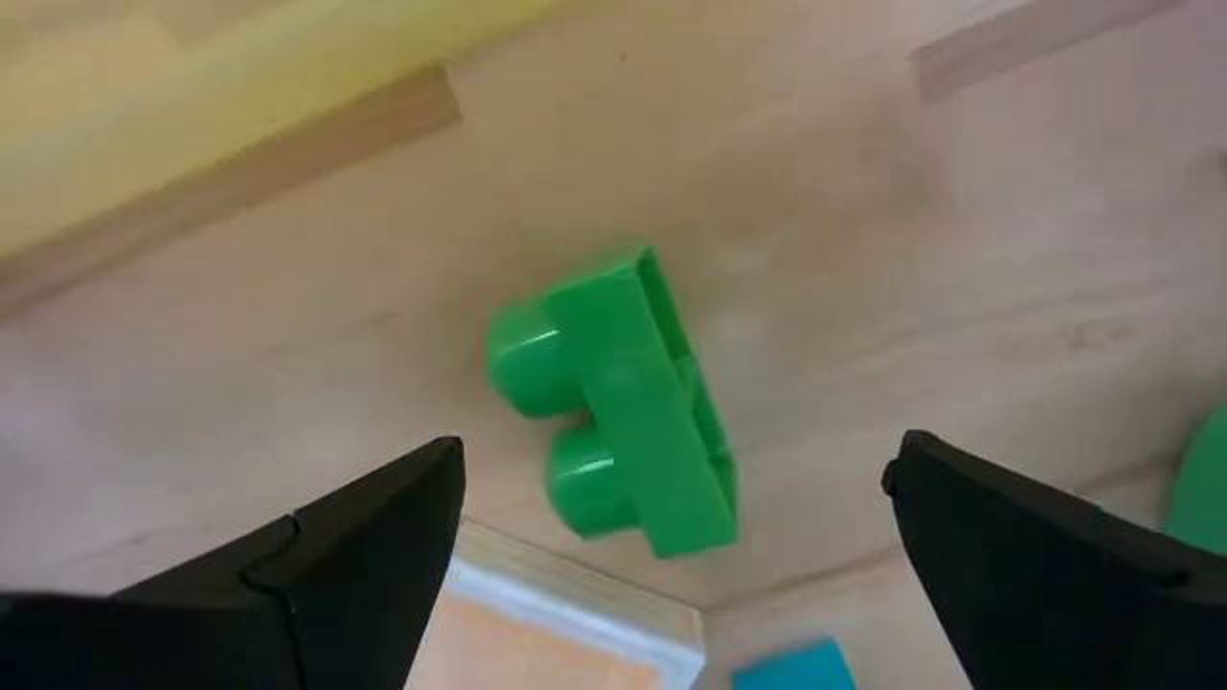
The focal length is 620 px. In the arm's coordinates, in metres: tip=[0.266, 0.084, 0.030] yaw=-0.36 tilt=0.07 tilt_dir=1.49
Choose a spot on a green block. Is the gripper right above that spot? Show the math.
Green block: at (589, 353)
Where the gripper would land: (671, 426)
Gap right in the image ~ -0.016 m
Gap up in the image ~ 0.015 m
Image right, in the arm's axes = (cos(yaw), sin(yaw)) = (cos(-0.36), sin(-0.36)) = (0.936, -0.352)
Image up, in the arm's axes = (-sin(yaw), cos(yaw)) = (0.352, 0.936)
Move = gap right * image right + gap up * image up = -0.016 * (0.936, -0.352) + 0.015 * (0.352, 0.936) = (-0.010, 0.020) m
New position = tip + move = (0.266, 0.084) + (-0.010, 0.020) = (0.256, 0.104) m
Distance to move = sqrt((-0.010)**2 + 0.020**2) = 0.022 m
Lined up (within 0.02 m)? 0.022 >= 0.02, so no
